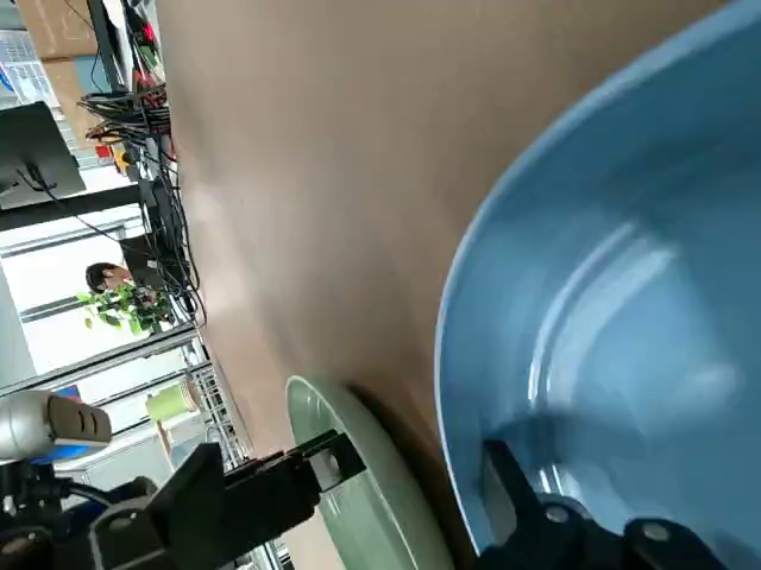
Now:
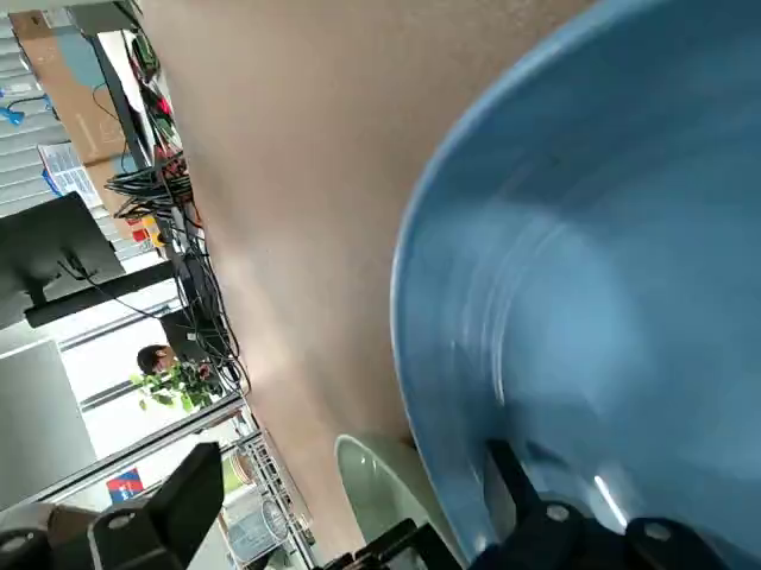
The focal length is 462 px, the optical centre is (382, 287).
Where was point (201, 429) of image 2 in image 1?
[149, 354]
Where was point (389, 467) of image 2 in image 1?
[332, 406]
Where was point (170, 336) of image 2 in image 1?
[129, 261]
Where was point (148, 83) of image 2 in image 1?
[133, 6]
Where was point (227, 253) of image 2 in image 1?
[200, 190]
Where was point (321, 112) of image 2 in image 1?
[309, 108]
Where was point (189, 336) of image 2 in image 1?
[149, 263]
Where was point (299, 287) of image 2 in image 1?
[268, 242]
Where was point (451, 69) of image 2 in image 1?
[410, 120]
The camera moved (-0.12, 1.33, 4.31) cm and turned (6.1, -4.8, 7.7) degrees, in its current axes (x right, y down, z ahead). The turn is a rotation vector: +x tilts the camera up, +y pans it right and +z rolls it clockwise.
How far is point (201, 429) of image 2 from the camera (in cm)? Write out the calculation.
Same point in image 1: (149, 354)
Lens distortion: small
Without the rotation = (149, 354) rotated by (-6.1, 4.8, -7.7) degrees = (205, 430)
Shift in x = 205 − 201 = 4 px, too small to triangulate
Estimated depth ≈ 130.3 cm
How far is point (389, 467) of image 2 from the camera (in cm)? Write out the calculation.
Same point in image 1: (332, 406)
Lens distortion: small
Without the rotation = (332, 406) rotated by (-6.1, 4.8, -7.7) degrees = (390, 463)
Shift in y = 463 − 467 = -4 px, too small to triangulate
Estimated depth ≈ 19.5 cm
